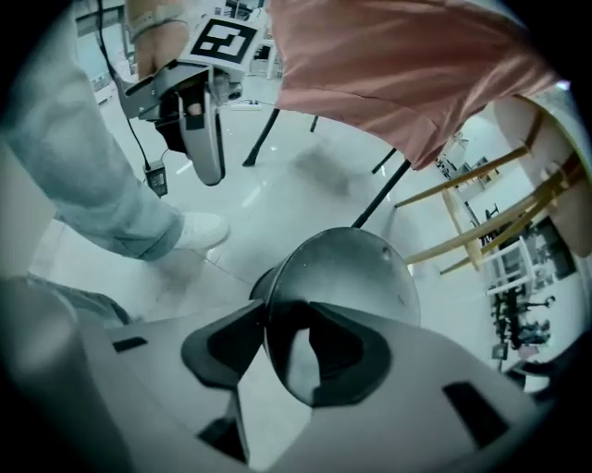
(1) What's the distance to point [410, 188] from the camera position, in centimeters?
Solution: Approx. 84.5 cm.
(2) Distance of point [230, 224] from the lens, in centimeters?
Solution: Approx. 40.3 cm.
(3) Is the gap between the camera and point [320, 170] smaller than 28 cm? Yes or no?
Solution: No.
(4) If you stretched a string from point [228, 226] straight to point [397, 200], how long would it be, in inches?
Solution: Approx. 35.5 in.
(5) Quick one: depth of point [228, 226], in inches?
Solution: Approx. 15.6 in.
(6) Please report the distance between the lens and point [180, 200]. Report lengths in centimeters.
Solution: Approx. 38.8 cm.
